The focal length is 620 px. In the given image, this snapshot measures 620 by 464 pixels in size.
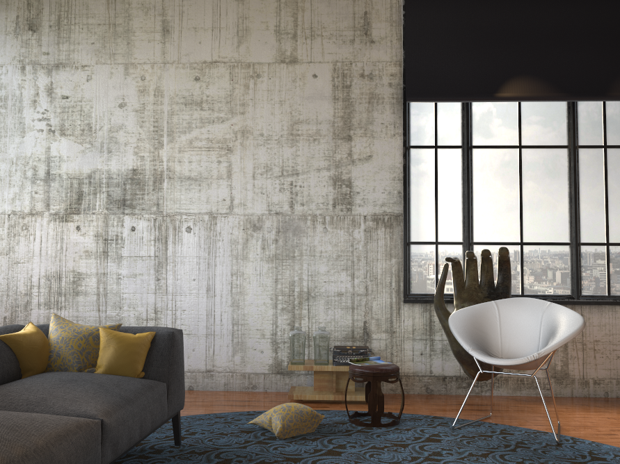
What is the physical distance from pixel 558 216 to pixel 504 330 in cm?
192

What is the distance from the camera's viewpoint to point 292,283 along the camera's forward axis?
21.3ft

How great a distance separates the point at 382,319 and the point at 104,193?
3.26 meters

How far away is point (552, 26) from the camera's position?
259 inches

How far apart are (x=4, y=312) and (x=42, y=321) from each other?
43 cm

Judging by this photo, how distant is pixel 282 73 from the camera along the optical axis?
6.67m

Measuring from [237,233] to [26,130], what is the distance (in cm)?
259

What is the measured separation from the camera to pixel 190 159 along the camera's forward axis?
6628 mm

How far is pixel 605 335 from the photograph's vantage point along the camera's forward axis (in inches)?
249

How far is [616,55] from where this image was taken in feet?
21.4

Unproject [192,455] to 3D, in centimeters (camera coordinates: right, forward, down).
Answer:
(-77, 404, 147)

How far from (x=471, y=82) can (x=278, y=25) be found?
84.9 inches

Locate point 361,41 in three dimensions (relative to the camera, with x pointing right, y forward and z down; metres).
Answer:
(0.55, 6.66, -2.05)

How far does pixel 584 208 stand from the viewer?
6.54 m

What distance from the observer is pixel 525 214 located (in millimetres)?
6560

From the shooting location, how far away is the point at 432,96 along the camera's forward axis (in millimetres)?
6460

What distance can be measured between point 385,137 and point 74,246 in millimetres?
3527

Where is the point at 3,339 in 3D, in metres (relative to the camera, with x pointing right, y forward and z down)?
(-1.84, 3.68, 0.65)
